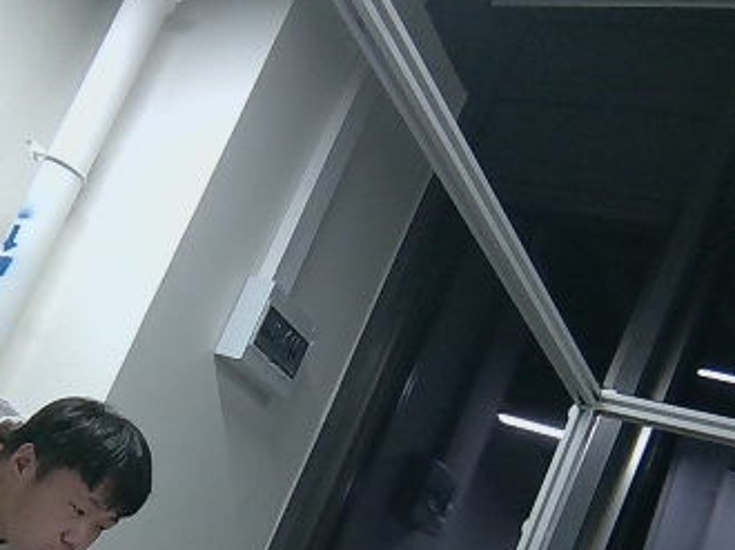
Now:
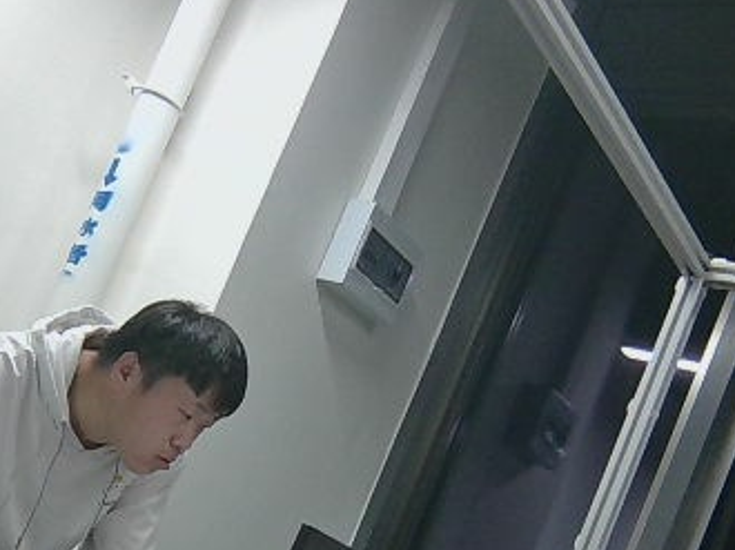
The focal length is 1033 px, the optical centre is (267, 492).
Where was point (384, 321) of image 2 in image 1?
[278, 395]
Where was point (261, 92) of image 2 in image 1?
[166, 168]
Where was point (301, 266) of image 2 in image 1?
[200, 340]
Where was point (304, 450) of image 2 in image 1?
[197, 520]
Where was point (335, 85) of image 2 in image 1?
[239, 166]
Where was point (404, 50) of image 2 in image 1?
[306, 133]
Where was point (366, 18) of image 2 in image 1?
[271, 102]
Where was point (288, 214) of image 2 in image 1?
[189, 290]
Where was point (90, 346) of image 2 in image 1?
out of view
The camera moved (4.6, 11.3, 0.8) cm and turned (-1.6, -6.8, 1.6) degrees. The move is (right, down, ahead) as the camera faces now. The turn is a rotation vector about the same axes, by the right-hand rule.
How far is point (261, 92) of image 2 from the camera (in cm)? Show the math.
Same point in image 1: (166, 168)
Lens distortion: small
With the camera's turn undone = (166, 168) rotated by (1.6, 6.8, -1.6) degrees = (279, 139)
Shift in y = 139 - 92 = 47 px
Pixels from centre = 139 - 492 = -353 px
Depth = (focal length * move down - pixels from centre * move ahead) / shift = (1033 * 11.3 - (-353) * 0.8) / 47 = (11672.9 - (-282.4)) / 47 = 11955.3 / 47 = 254.4 cm
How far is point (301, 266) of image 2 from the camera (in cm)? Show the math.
Same point in image 1: (200, 340)
Lens distortion: small
With the camera's turn undone = (200, 340) rotated by (1.6, 6.8, -1.6) degrees = (318, 311)
Shift in y = 311 - 266 = 45 px
Pixels from centre = 311 - 492 = -181 px
Depth = (focal length * move down - pixels from centre * move ahead) / shift = (1033 * 11.3 - (-181) * 0.8) / 45 = (11672.9 - (-144.8)) / 45 = 11817.7 / 45 = 262.6 cm
